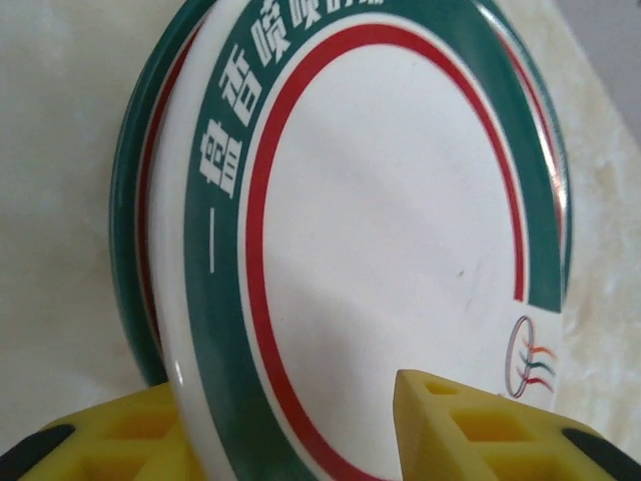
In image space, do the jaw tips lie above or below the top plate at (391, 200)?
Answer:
Below.
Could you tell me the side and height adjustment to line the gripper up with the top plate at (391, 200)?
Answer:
0.9 inches right, 1.1 inches up.
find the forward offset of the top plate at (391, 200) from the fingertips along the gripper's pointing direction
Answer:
~2.0 inches.
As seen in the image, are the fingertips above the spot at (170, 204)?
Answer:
No.
